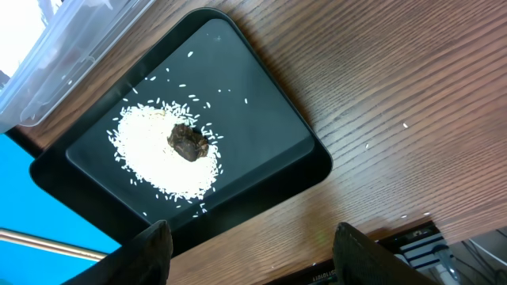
Given the gripper's current pointing direction, how far ahead of the fingertips is the black tray at (261, 94)?
Looks like 17.6 centimeters.
Where does the black tray at (261, 94) sit laterally compared with the fingertips?
About 0.9 centimeters right.
